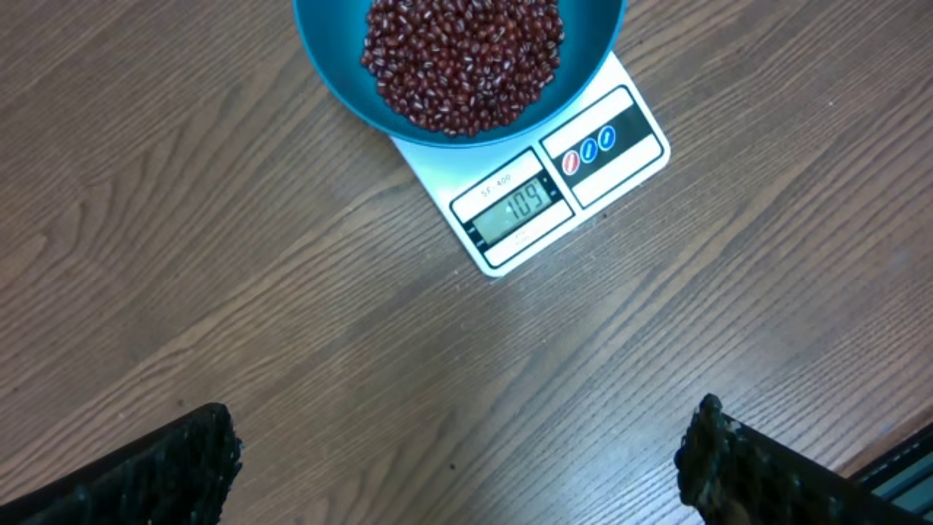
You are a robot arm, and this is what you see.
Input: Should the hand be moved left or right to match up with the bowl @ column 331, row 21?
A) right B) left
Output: B
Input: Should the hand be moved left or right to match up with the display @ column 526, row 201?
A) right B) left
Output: A
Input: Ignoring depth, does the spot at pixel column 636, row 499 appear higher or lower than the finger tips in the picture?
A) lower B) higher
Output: A
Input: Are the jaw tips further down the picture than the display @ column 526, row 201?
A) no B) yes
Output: B
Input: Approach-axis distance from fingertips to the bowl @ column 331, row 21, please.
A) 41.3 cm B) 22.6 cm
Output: B
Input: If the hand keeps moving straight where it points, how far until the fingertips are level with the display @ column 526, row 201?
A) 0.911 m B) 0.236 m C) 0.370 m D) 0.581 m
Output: B
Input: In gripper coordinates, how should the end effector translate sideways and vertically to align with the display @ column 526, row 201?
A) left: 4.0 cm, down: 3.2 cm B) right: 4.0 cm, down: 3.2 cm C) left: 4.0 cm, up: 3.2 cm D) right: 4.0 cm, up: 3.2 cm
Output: B
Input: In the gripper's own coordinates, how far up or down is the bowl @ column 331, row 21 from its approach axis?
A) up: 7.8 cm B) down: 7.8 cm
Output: A
